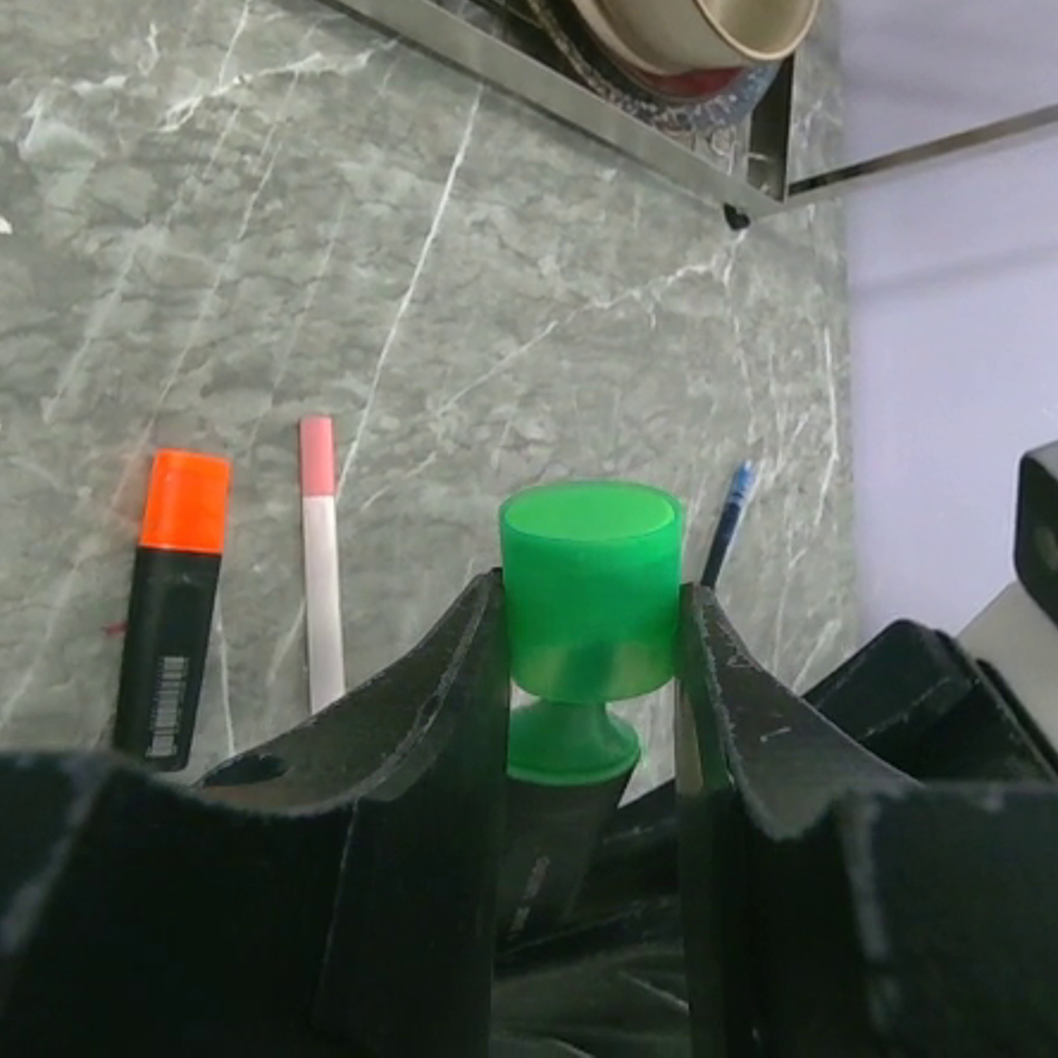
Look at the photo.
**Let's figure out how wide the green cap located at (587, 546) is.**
Approximately 1.0 in

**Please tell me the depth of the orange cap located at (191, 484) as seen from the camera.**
Approximately 12.2 in

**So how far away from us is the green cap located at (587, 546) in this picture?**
Approximately 5.0 in

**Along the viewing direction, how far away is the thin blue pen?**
Approximately 23.7 in

